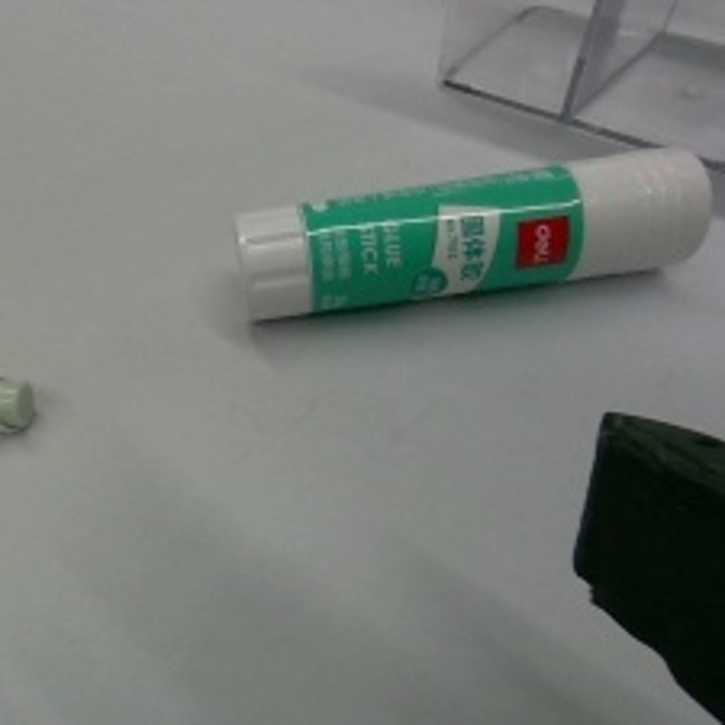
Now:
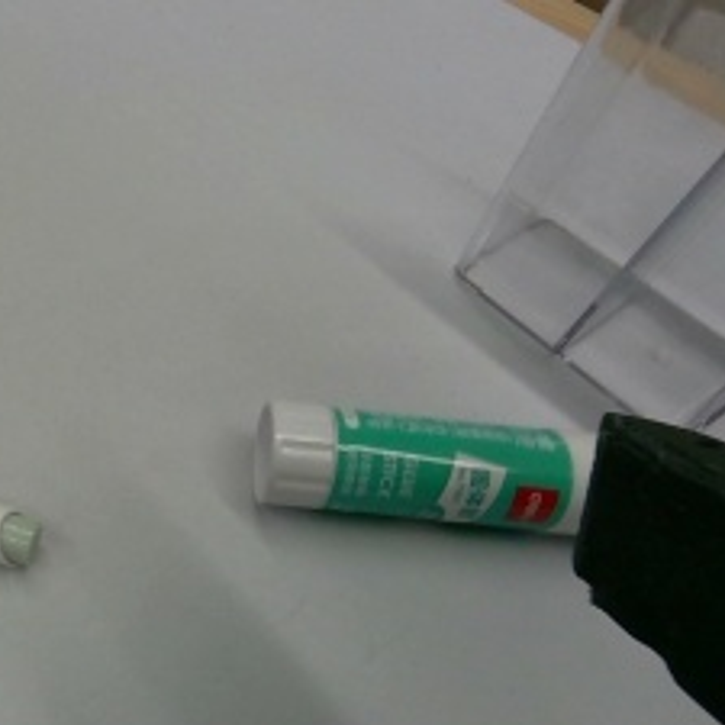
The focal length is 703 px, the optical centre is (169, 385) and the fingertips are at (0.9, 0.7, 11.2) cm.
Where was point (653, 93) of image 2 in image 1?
out of view
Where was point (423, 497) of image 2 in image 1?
[415, 263]
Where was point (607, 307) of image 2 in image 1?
[607, 61]
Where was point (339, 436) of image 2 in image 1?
[308, 223]
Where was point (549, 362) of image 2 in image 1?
[559, 131]
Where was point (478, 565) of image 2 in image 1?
[505, 332]
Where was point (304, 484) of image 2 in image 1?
[281, 280]
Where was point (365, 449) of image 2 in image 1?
[339, 228]
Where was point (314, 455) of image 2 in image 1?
[282, 246]
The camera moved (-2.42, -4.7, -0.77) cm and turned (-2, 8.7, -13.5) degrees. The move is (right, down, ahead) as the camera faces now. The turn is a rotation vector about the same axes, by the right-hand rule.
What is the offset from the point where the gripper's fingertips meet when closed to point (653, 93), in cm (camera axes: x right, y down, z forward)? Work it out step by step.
In image 1: out of view, so can't triangulate
Estimated depth ≈ 17.2 cm
Right of the camera ≈ 12.0 cm
Down from the camera ≈ -7.2 cm
Offset = (right, down, depth) - fingertips = (12.0, -7.2, 17.2) - (0.9, 0.7, 11.2) = (11.1, -7.9, 6.0) cm
Between the fingers? no
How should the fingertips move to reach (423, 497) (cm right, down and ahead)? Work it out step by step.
In image 1: (415, 263)
Lens distortion: small
Corrected for the turn = (415, 263) rotated by (2, -8.7, 13.5) degrees = (326, 290)
Disparity in y = 290 - 497 = -207 px
Pixels from centre = 290 - 385 = -95 px
Depth = (focal length · move down - pixels from centre · move ahead) / disparity = (703 · (-4.7) - (-95) · (-0.77)) / (-207) = (-3304.1 - 73.15) / (-207) = -3377.25 / (-207) = 16.3 cm
Right of the camera = (x - centre x) · depth / focal length = (423 - 169) · 16.3 / 703 = 5.9 cm
Down from the camera = (y - centre y) · depth / focal length = (497 - 385) · 16.3 / 703 = 2.6 cm
Offset = (right, down, depth) - fingertips = (5.9, 2.6, 16.3) - (0.9, 0.7, 11.2) = (5.0, 1.9, 5.1) cm
Between the fingers? no
